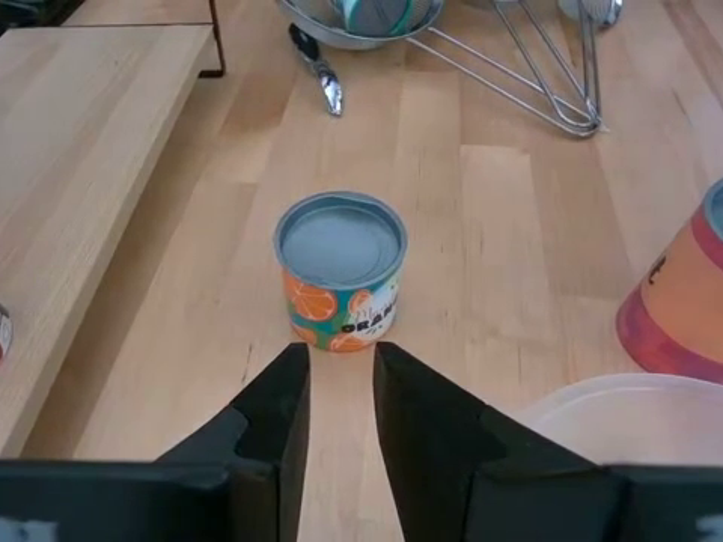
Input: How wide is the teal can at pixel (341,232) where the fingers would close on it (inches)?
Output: Just about 2.1 in.
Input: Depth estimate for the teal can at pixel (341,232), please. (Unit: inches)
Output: 9.8 in from the camera.
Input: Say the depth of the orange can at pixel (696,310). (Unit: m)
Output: Depth: 0.207 m.
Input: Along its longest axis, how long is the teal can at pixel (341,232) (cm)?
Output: Around 8.3 cm long.
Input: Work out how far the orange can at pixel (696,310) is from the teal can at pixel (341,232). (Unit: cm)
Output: Roughly 15.9 cm.
